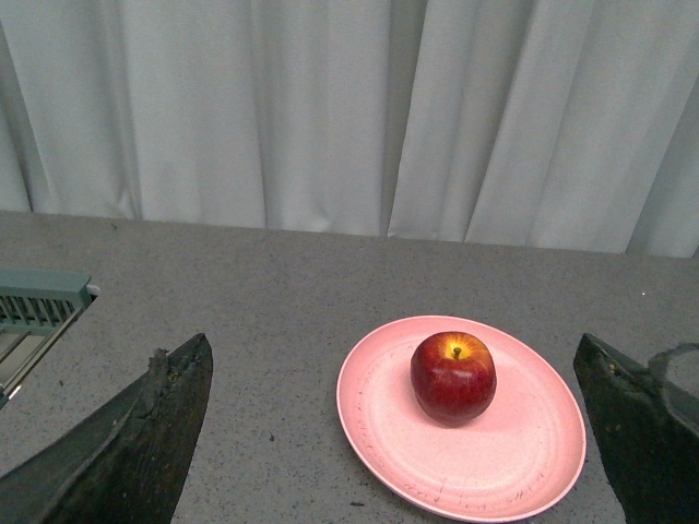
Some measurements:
**Assess: does a 9 cm forward motion of the gripper leave the fingertips short of the apple? Return a boolean.**
True

**Please indicate whether the gripper jaws are to the right or left of the apple in the image.**
Left.

**which way from the jaws is the plate at (500, 468) in the image, right or left?**
Right.

**When the apple is moved to the plate at (500, 468), is the motion up or down in the image?**
Down.

